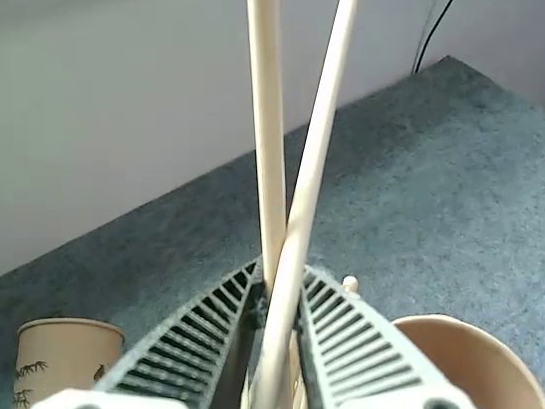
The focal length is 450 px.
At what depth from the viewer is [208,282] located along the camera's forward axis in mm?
408

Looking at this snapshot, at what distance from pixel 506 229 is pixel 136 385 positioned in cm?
43.1

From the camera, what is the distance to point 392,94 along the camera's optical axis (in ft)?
1.942

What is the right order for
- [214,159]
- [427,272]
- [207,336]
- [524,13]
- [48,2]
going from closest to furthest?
[207,336] < [48,2] < [427,272] < [214,159] < [524,13]

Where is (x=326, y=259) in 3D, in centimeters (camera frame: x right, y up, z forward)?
(5.1, -5.2, 42.1)

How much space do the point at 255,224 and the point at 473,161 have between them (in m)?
0.259

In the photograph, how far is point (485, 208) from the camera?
17.92 inches

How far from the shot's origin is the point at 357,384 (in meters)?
0.085

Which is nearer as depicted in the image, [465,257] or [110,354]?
[110,354]

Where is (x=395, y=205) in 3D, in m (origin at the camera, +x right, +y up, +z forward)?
(0.127, -0.002, 0.463)

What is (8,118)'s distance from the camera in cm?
34.2

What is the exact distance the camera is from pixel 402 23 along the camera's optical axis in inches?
21.72

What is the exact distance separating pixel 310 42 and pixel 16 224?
0.335 m

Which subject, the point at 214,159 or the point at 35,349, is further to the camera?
the point at 214,159

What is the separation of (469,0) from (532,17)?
0.744ft

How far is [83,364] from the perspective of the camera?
30.2cm

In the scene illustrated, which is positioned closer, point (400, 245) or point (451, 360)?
point (451, 360)

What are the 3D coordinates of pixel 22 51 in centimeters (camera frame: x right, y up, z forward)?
(-17.4, 10.7, 32.0)

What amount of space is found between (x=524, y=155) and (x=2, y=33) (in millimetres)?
511

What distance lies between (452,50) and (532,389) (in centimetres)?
60.0

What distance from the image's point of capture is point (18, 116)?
345 millimetres

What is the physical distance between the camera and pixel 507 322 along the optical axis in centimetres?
37.0

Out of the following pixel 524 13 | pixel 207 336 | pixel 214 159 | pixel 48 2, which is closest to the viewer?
pixel 207 336
